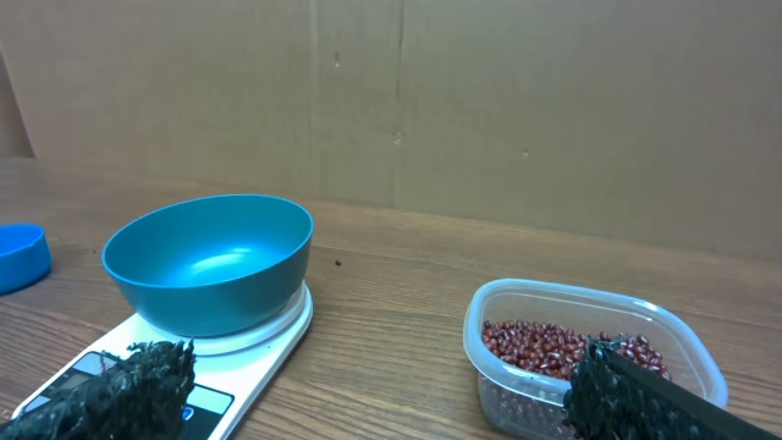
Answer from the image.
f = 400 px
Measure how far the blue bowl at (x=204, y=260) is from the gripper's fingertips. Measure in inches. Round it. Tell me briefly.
Around 14in, I'd say.
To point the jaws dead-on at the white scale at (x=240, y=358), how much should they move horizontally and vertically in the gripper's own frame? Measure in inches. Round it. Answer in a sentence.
Move the gripper 5in left and 6in down.
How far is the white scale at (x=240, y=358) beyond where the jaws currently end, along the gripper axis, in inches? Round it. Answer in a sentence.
It's 7in.
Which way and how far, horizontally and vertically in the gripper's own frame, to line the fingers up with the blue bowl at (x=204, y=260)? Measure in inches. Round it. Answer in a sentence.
Move the gripper 7in left and 5in down.
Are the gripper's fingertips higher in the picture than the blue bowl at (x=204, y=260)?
No.
